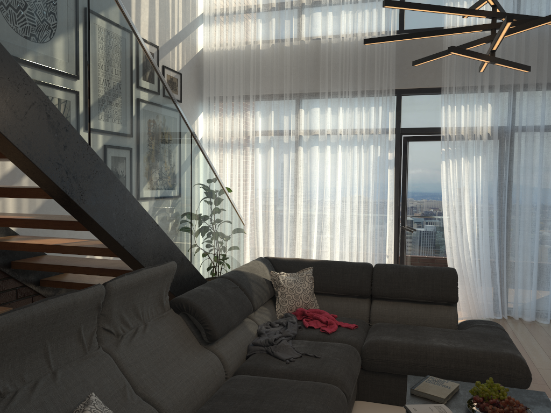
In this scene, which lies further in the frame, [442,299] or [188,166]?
[442,299]

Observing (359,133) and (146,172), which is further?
(359,133)

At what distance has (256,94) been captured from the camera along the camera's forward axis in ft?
19.0

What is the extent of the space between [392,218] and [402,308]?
1784 millimetres

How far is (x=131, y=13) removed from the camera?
4.50 meters

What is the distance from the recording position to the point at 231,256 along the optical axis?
3996 mm

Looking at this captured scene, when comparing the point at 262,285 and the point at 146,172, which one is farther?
the point at 262,285

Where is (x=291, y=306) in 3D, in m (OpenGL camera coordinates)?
(0.13, -0.77, -3.65)

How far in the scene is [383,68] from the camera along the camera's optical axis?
525 cm

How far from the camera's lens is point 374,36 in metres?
5.37

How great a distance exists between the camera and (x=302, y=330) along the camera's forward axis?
3.30m

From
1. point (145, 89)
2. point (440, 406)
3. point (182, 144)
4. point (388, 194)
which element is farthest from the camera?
point (388, 194)

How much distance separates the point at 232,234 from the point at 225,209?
0.86 ft

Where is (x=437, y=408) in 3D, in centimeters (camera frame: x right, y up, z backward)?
(77, -96, -227)

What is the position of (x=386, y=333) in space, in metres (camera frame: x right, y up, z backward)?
(0.75, -0.86, -3.25)

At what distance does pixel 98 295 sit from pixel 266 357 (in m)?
1.16

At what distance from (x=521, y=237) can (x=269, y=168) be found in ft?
9.43

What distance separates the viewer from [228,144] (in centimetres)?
579

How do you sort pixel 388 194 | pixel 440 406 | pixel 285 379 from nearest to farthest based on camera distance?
pixel 440 406, pixel 285 379, pixel 388 194

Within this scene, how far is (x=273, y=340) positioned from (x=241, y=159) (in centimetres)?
318

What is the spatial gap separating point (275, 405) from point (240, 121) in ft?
13.3

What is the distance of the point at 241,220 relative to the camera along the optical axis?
165 inches

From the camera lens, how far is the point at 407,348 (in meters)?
3.02
